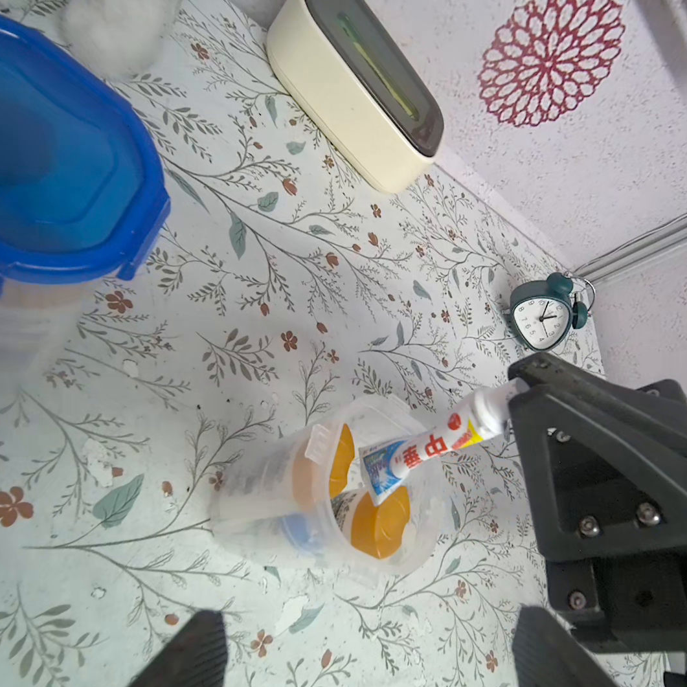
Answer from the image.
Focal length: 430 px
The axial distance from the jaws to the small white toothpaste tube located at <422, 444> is 3.4 inches.
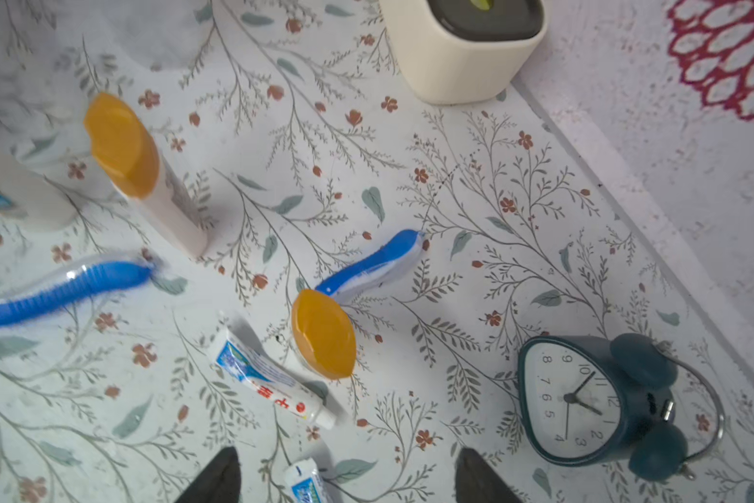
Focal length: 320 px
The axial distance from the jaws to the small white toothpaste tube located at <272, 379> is 4.7 inches.
